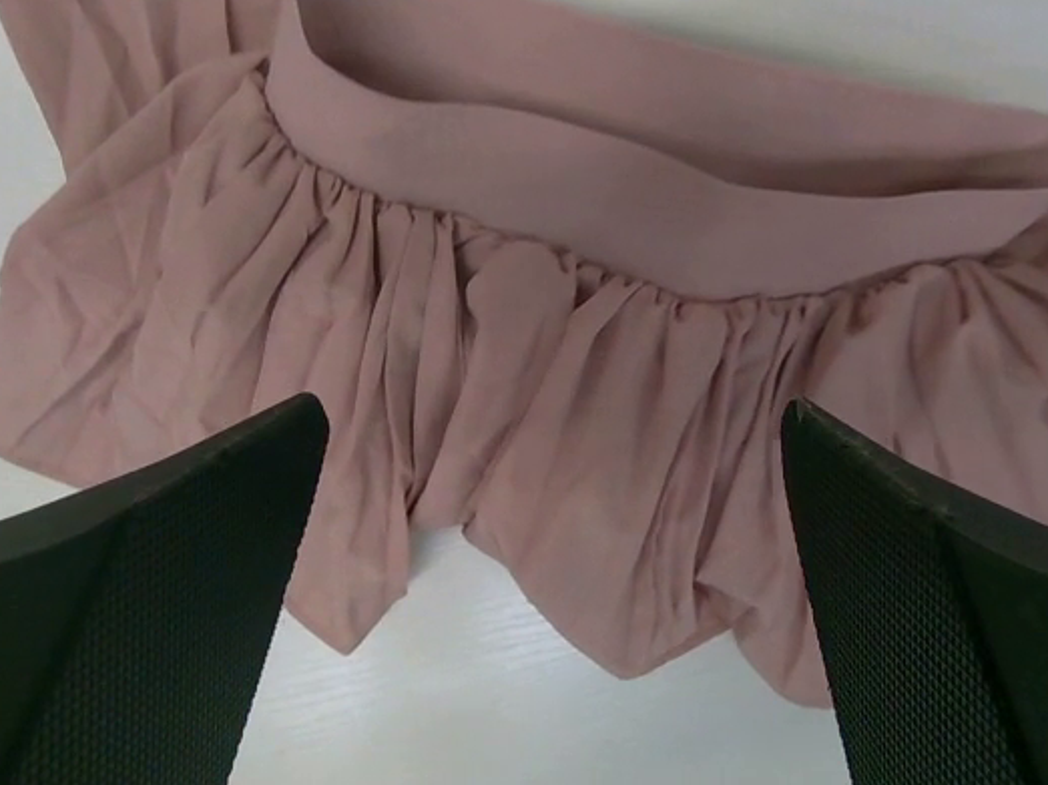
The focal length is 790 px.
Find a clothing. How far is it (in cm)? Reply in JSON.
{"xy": [601, 292], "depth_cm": 23.5}
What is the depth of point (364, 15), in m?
0.230
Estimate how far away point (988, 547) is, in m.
0.078
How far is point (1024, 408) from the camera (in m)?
0.240
